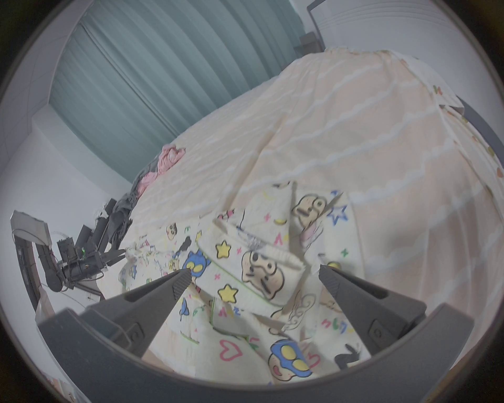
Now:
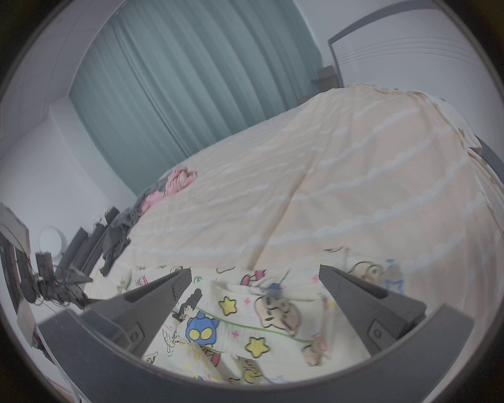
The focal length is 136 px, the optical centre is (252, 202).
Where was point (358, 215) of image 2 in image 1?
[312, 158]
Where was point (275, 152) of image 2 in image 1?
[252, 119]
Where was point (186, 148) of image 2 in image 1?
[174, 129]
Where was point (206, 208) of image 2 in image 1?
[193, 175]
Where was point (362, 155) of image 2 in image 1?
[323, 110]
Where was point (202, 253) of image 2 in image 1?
[191, 209]
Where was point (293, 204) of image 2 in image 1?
[260, 158]
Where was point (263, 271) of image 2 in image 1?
[234, 211]
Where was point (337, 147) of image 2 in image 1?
[302, 107]
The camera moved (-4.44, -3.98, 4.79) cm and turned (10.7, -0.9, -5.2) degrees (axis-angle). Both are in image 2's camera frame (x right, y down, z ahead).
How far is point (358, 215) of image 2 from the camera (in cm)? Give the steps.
Same point in image 1: (312, 158)
Lens distortion: too large to triangulate
Estimated depth ≈ 15.9 cm
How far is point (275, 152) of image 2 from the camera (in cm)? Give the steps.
Same point in image 1: (252, 119)
Lens distortion: too large to triangulate
Estimated depth ≈ 42.0 cm
